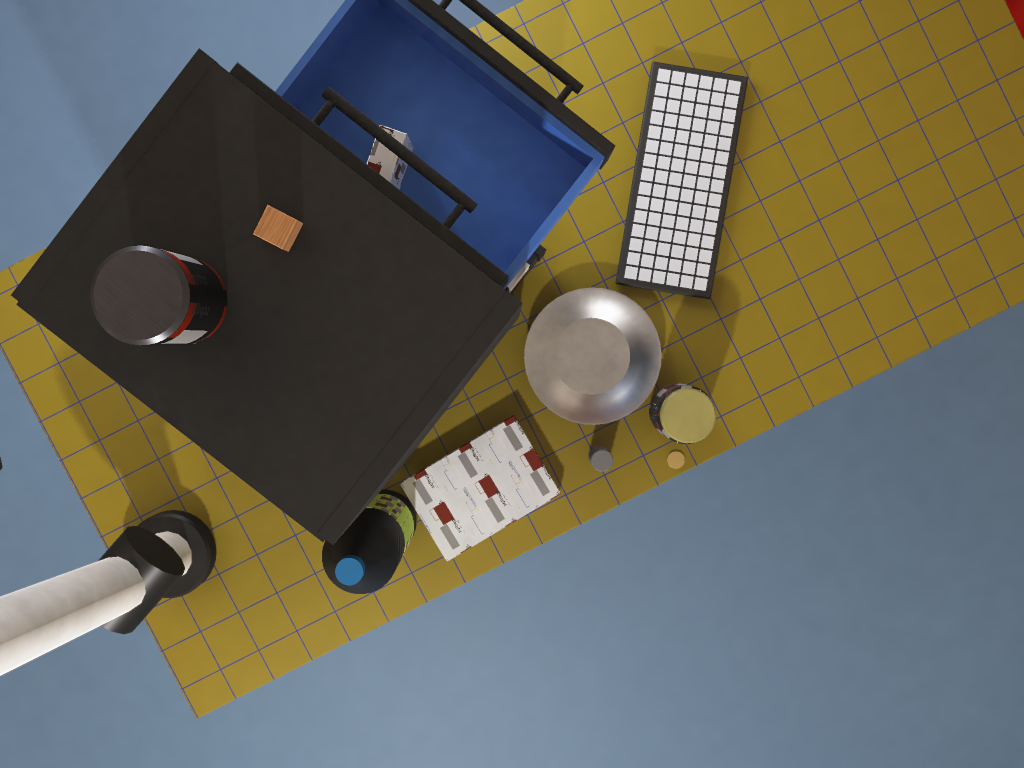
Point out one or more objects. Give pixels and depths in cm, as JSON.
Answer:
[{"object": "coin", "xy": [675, 459], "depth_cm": 141.6}, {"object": "keyboard", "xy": [681, 180], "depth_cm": 138.9}]

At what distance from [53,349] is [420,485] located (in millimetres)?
537

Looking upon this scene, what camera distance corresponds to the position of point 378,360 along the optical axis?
2.870 ft

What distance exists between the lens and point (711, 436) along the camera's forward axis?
55.78 inches

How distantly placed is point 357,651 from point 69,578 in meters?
1.08

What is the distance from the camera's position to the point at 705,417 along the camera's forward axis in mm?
1314

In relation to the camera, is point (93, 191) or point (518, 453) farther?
point (518, 453)

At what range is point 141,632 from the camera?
2.10 m

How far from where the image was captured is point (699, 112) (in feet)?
4.53

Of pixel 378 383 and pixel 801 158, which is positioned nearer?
pixel 378 383

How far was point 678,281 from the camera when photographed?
1391mm

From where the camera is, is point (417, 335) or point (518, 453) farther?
point (518, 453)

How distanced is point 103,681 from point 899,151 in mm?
1783

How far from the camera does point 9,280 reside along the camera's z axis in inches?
55.45

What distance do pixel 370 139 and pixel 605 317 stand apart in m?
0.46

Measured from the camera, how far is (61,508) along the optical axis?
6.844 ft

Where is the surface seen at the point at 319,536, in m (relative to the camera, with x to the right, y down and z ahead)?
(-0.164, 0.130, 0.881)

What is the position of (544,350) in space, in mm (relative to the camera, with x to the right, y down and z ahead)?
(44, -46, 1403)
